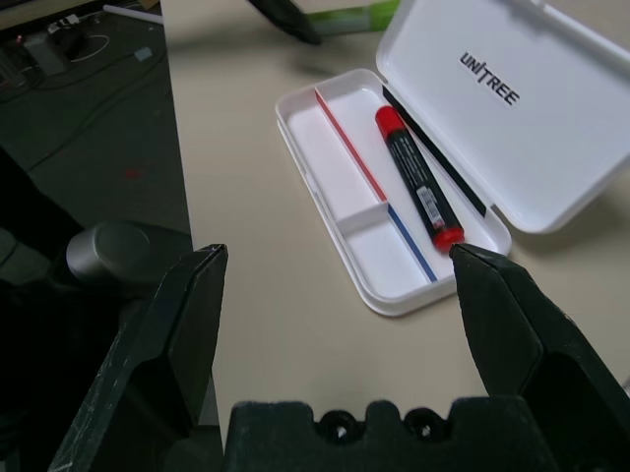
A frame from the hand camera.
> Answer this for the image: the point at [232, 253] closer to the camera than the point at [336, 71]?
yes
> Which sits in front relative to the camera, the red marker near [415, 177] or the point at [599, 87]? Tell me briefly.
The point at [599, 87], I think.
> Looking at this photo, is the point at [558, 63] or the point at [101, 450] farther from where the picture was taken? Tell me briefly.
The point at [558, 63] is the more distant one.
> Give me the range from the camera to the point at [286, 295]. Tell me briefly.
It's roughly 227 mm from the lens.
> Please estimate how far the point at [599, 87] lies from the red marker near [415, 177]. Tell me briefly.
Close to 98 mm.
